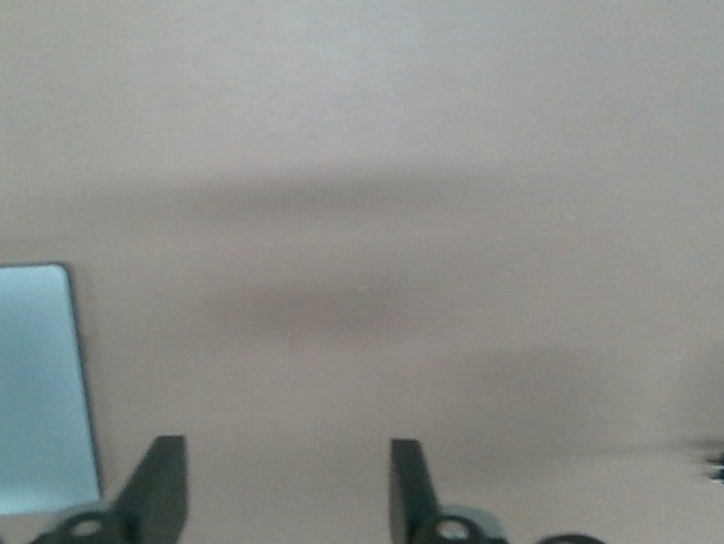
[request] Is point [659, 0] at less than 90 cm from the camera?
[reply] yes
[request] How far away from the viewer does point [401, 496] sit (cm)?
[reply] Depth: 13.5 cm.
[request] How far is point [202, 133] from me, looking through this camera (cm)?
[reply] 47.5 cm from the camera.
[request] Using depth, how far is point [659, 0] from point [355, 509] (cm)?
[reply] Roughly 47.2 cm.
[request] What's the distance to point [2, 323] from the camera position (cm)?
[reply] Looks like 49.0 cm.
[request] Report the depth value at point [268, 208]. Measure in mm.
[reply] The camera is 493 mm from point [268, 208].
